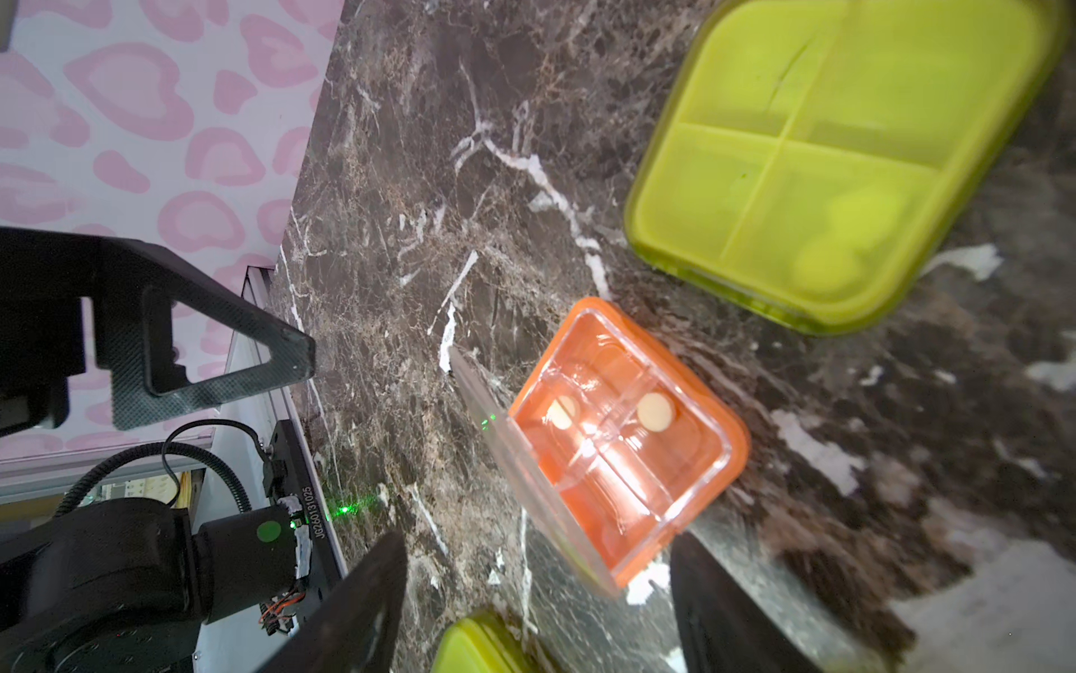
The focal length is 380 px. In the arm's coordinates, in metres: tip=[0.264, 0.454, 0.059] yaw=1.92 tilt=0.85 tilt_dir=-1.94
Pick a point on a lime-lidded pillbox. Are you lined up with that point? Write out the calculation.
Lime-lidded pillbox: pixel (842, 113)
Going straight down, the gripper lands at: (603, 513)
Gap right in the image ≈ 0.062 m
Gap up in the image ≈ 0.095 m
Image right, in the arm's axes = (cos(yaw), sin(yaw)) = (cos(1.92), sin(1.92)) = (-0.342, 0.940)
Image up, in the arm's axes = (-sin(yaw), cos(yaw)) = (-0.940, -0.342)
Move = gap right * image right + gap up * image up = 0.062 * (-0.342, 0.940) + 0.095 * (-0.940, -0.342) = (-0.111, 0.026) m
Goal = tip + move = (0.264, 0.454) + (-0.111, 0.026) = (0.153, 0.480) m
Length of the move = sqrt((-0.111)^2 + 0.026^2) = 0.114 m
Lined up (within 0.02 m)? 0.114 >= 0.02, so no
